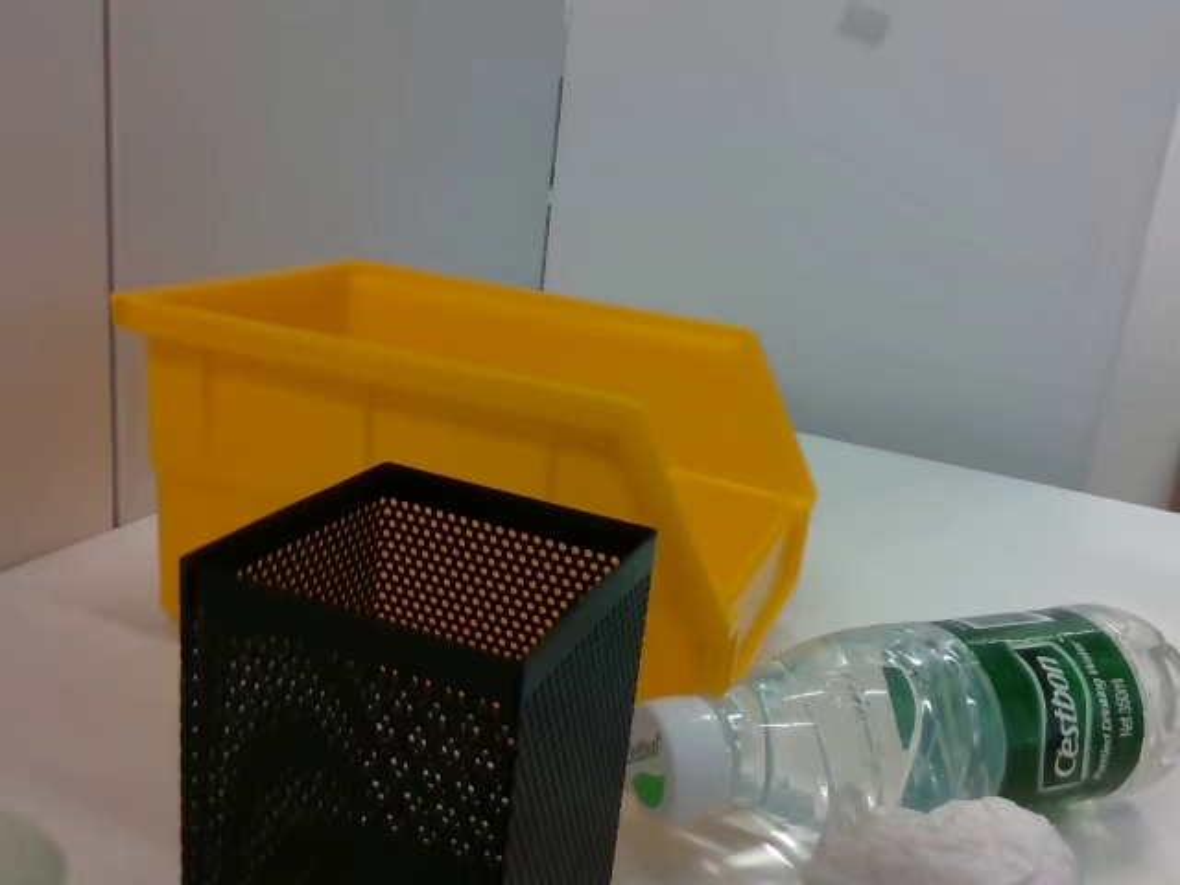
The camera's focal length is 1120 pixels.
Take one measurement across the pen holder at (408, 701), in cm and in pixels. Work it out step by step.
Actual size ~ 9.7 cm
Edge pixels: (181, 674), (637, 674)
Apparent size = 637 - 181 = 456 px
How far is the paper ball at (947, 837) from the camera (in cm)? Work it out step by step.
Actual size ~ 6.5 cm
Edge pixels: (819, 837), (1062, 837)
Apparent size = 1062 - 819 = 243 px
Distance = focal length * actual size / apparent size = 1120 * 6.5 / 243 = 30.0 cm
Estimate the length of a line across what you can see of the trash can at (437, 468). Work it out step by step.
Actual size ~ 24.6 cm
Edge pixels: (150, 420), (806, 531)
Apparent size = sqrt((806 - 150)**2 + (531 - 420)**2) = 665 px
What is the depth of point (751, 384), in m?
0.458
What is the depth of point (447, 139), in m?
0.669
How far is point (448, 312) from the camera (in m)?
0.496
